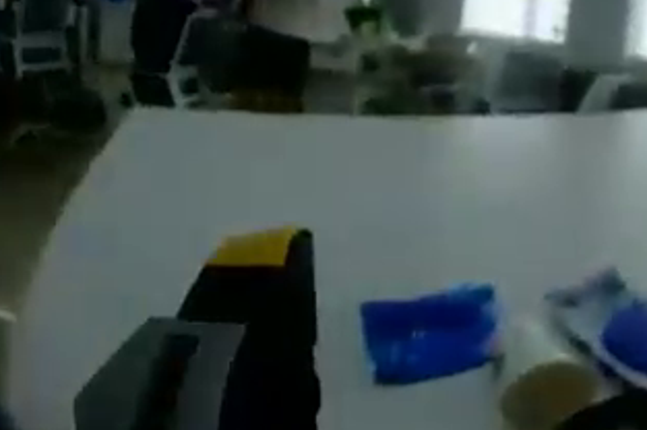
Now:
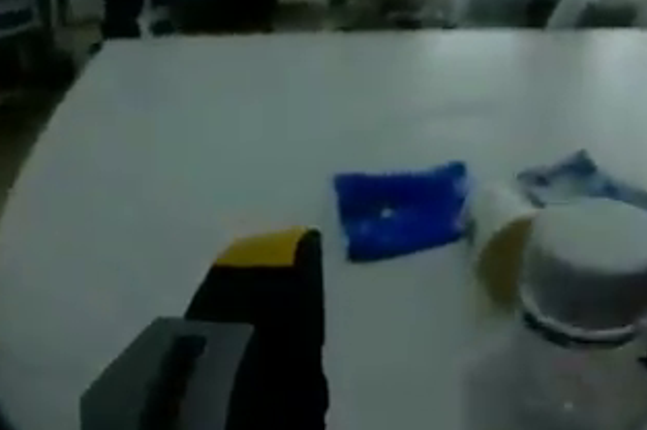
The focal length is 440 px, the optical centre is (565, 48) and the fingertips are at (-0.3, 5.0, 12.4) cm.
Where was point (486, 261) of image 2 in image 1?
[512, 400]
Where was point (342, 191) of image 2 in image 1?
[369, 316]
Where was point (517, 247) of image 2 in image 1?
[543, 387]
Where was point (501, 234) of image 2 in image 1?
[527, 377]
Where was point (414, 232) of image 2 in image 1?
[440, 357]
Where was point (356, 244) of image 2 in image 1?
[383, 370]
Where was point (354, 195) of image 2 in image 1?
[381, 320]
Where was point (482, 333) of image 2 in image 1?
out of view
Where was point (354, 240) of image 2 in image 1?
[381, 365]
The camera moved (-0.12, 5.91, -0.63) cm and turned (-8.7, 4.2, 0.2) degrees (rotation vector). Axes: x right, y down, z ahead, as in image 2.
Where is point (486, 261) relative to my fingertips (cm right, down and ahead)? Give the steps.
In image 1: (512, 400)
Lens distortion: too large to triangulate
Depth ≈ 25.6 cm
Right of the camera ≈ -5.1 cm
Down from the camera ≈ 13.7 cm
From the fingertips = (right, down, depth) - fingertips = (-5.1, 13.7, 25.6) - (-0.3, 5.0, 12.4) = (-4.8, 8.7, 13.2) cm
Would closing now pinch that exact spot? no
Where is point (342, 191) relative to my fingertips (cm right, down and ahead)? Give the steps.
In image 1: (369, 316)
Lens distortion: too large to triangulate
Depth ≈ 30.2 cm
Right of the camera ≈ -17.7 cm
Down from the camera ≈ 11.2 cm
From the fingertips = (right, down, depth) - fingertips = (-17.7, 11.2, 30.2) - (-0.3, 5.0, 12.4) = (-17.4, 6.2, 17.8) cm
Would closing now pinch that exact spot? no
